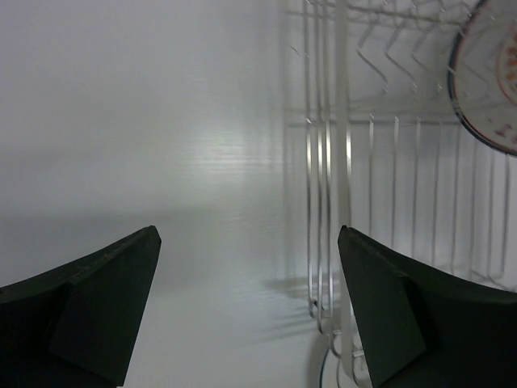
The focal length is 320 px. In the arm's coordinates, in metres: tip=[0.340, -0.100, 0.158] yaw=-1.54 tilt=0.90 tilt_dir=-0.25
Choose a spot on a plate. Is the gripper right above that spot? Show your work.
Plate: at (481, 73)
Where the gripper would land: (199, 211)
Offset right in the image ≈ 0.320 m
Offset up in the image ≈ 0.150 m
Image right, in the arm's axes = (cos(yaw), sin(yaw)) = (cos(-1.54), sin(-1.54)) = (0.031, -1.000)
Image up, in the arm's axes = (-sin(yaw), cos(yaw)) = (1.000, 0.031)
Move = offset right × image right + offset up × image up = 0.320 × (0.031, -1.000) + 0.150 × (1.000, 0.031) = (0.160, -0.315) m
Target = tip + move = (0.340, -0.100) + (0.160, -0.315) = (0.500, -0.415) m
Length of the move = √(0.160² + (-0.315)²) = 0.353 m
Lined up (within 0.02 m)? 0.353 ≥ 0.02, so no
